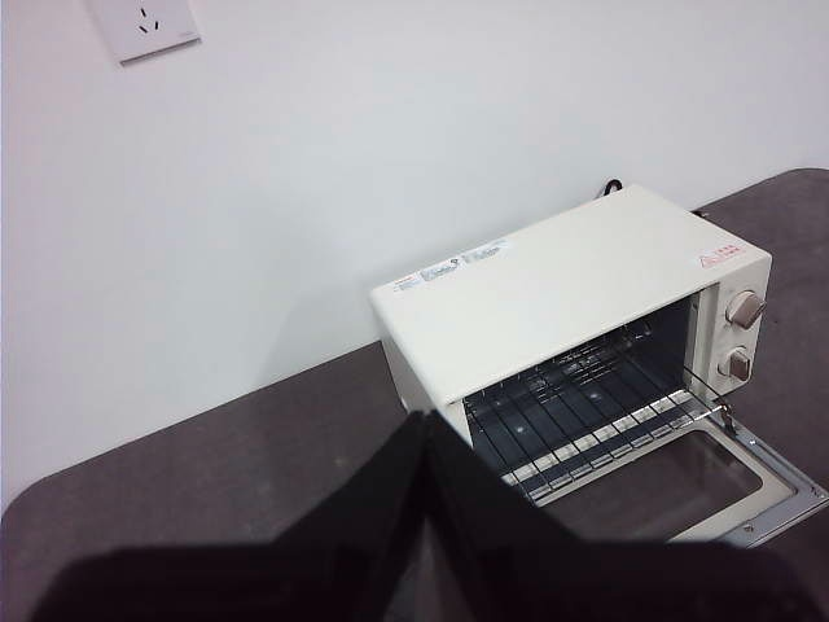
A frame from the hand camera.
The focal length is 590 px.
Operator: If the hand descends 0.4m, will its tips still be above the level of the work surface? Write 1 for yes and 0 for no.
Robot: 1
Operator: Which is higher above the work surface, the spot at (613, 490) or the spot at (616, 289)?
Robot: the spot at (616, 289)
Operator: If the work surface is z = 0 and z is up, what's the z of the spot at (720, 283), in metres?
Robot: 0.197m
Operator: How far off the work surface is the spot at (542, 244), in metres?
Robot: 0.207m
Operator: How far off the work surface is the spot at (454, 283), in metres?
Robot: 0.207m
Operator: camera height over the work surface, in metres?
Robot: 0.568m
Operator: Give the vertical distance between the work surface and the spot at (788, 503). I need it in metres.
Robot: 0.043m
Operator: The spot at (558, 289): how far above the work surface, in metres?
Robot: 0.207m
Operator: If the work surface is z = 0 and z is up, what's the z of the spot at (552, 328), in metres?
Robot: 0.207m
